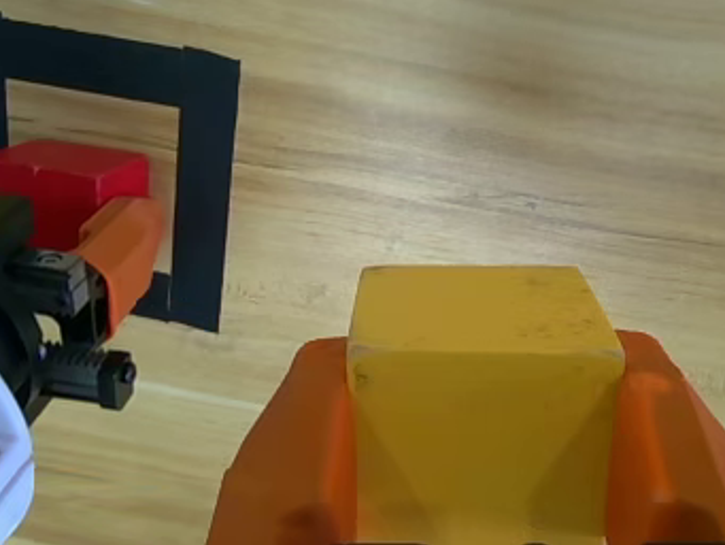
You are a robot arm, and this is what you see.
Of the surface at <502, 188> and the surface at <583, 358>, which is a longer way from the camera? The surface at <502, 188>.
Please identify which of the surface at <302, 262> and the surface at <339, 356> is nearest the camera. The surface at <339, 356>.
Please tell me the depth of the surface at <234, 50> as seen from the camera. 287 millimetres.
From where this photo was taken, how far away is the surface at <311, 443>? 113 millimetres.
Any idea how far the surface at <339, 356> is from the surface at <302, 262>? 177 millimetres.
200 millimetres — is the surface at <507, 345> closer than that to the camera? (yes/no) Yes.
